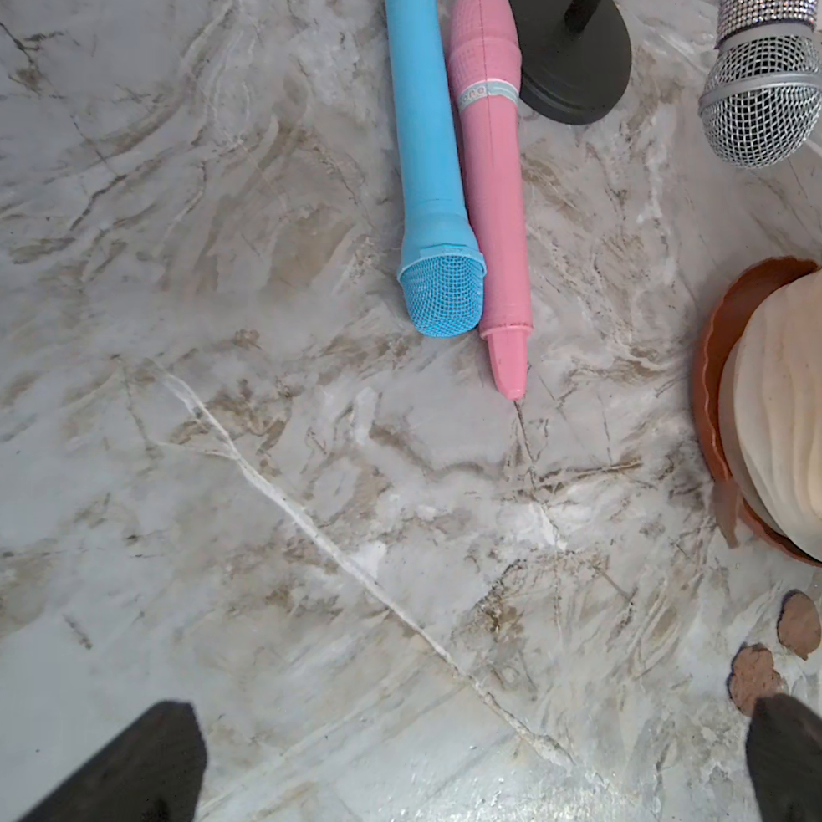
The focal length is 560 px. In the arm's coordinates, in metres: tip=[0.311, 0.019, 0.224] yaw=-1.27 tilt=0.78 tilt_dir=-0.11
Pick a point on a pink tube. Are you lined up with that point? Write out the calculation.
Pink tube: pixel (485, 56)
Spot straight below the gripper: (326, 612)
Offset right in the picture ~ 0.070 m
Offset up in the picture ~ 0.294 m
Picture right, in the arm's axes = (cos(yaw), sin(yaw)) = (cos(-1.27), sin(-1.27)) = (0.296, -0.955)
Picture up, in the arm's axes = (-sin(yaw), cos(yaw)) = (0.955, 0.296)
Move = offset right * picture right + offset up * picture up = 0.070 * (0.296, -0.955) + 0.294 * (0.955, 0.296) = (0.301, 0.020) m
New position = tip + move = (0.311, 0.019) + (0.301, 0.020) = (0.612, 0.039) m
Distance to move = sqrt(0.301**2 + 0.020**2) = 0.302 m
Lined up (within 0.02 m)? 0.302 >= 0.02, so no
